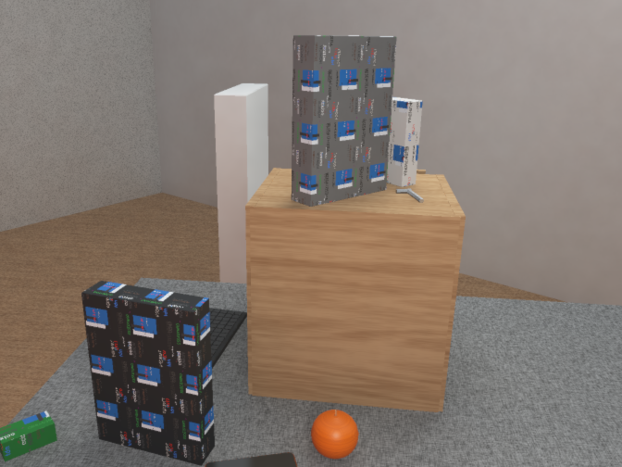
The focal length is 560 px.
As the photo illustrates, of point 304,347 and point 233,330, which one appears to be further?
point 233,330

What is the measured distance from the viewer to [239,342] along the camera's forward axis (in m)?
1.319

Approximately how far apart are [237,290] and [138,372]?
68.4 centimetres

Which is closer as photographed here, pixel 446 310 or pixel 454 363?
pixel 446 310

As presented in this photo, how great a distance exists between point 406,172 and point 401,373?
0.395 meters

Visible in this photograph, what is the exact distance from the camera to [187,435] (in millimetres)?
923

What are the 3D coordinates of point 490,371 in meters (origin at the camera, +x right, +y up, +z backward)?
(0.387, -0.298, -1.236)

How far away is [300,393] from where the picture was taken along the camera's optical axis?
1.112 metres

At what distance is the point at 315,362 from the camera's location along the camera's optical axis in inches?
42.75

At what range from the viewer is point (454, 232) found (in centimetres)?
97.4

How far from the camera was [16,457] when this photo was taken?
939mm

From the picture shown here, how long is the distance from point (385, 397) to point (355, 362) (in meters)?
0.094

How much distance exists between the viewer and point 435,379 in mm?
1071

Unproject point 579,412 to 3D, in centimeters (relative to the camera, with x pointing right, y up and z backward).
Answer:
(51.8, -34.6, -110.7)

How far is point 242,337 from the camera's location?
134.0 centimetres

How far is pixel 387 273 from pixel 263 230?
235 millimetres

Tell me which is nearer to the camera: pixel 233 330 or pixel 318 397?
pixel 318 397
